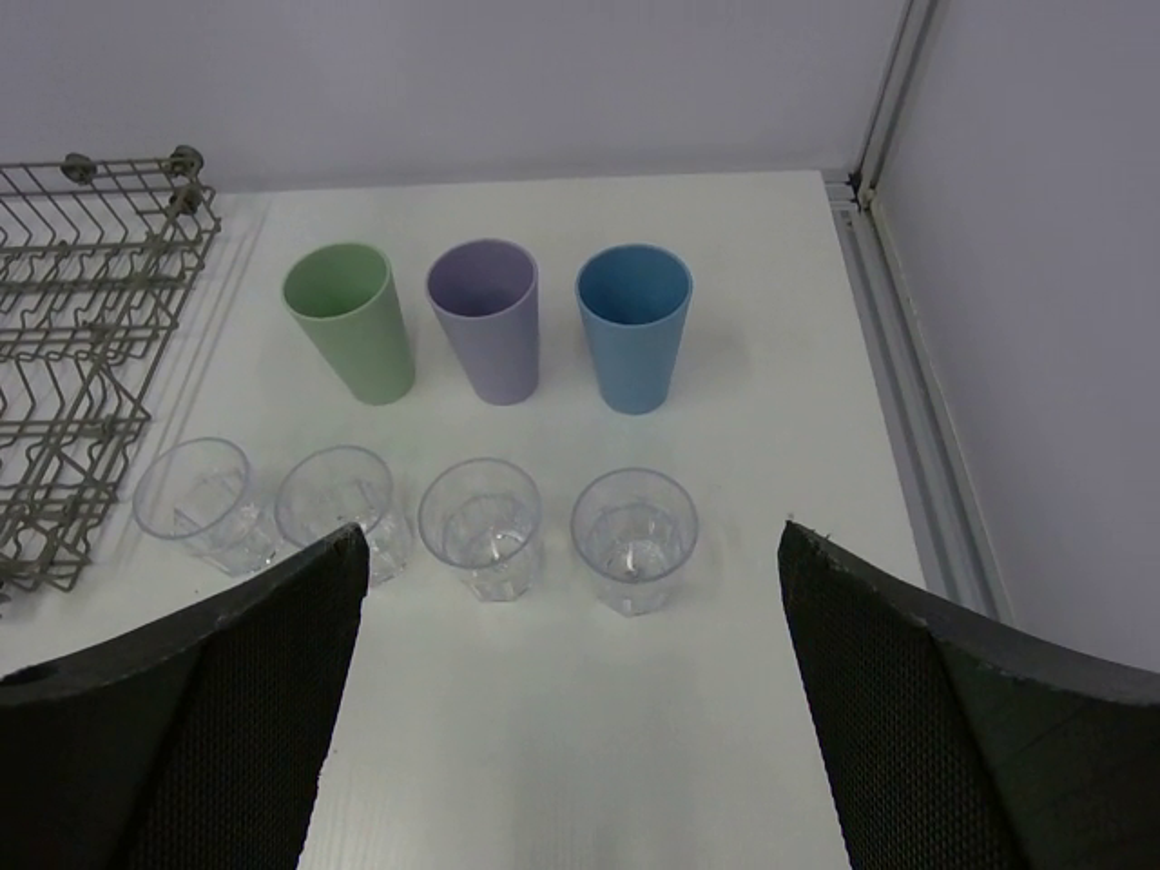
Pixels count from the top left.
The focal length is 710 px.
Input: Measuring each object's horizontal distance from the right edge of the image, which is closer, the blue cup at 635,289 or the green cup at 339,294?
Output: the blue cup
Input: Which direction, right or left as seen in the image, should the blue cup at 635,289 be nudged to get it farther from the green cup at 339,294?
Output: right
Input: If the camera pans right, will the rack at 106,240 drift toward the middle of the frame?
Output: no
